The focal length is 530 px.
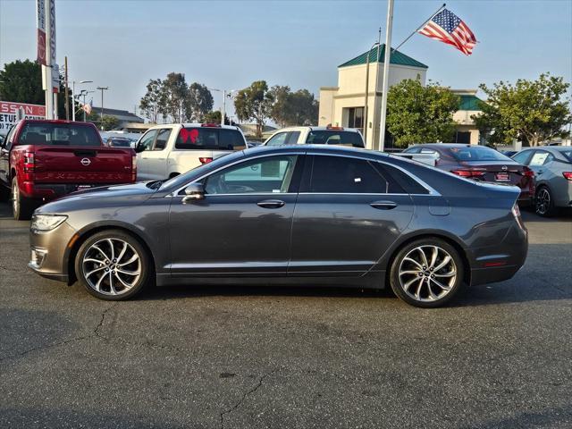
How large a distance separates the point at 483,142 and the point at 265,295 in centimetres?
4490

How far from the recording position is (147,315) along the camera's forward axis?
15.8ft

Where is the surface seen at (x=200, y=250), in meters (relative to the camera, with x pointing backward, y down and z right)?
(-5.07, 0.34, -0.81)

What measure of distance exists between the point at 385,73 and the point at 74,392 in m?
18.3

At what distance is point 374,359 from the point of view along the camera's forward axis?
4016 mm

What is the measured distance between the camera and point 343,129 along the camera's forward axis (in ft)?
39.9

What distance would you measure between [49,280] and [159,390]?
301cm

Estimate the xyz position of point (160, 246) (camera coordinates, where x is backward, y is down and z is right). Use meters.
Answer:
(-5.07, 0.30, -1.19)

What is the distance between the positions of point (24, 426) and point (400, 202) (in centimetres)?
363

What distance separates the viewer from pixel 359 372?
149 inches

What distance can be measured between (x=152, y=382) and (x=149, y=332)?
93 centimetres

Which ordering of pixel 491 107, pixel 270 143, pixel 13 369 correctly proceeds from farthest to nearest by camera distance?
pixel 491 107
pixel 270 143
pixel 13 369

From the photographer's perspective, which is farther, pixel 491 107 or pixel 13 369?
pixel 491 107

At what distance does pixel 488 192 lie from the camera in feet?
17.6

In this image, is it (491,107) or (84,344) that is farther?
(491,107)

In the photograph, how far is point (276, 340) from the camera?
4340 mm

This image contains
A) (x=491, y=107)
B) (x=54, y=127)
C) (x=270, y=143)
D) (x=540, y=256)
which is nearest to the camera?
(x=540, y=256)

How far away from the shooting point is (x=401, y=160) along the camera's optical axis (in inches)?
216

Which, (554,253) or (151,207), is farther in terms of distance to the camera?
(554,253)

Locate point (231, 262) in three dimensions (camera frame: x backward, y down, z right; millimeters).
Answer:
(-5098, 457, -517)

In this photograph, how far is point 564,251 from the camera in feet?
26.4

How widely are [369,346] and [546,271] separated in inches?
146

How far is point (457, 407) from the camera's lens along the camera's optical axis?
334 centimetres
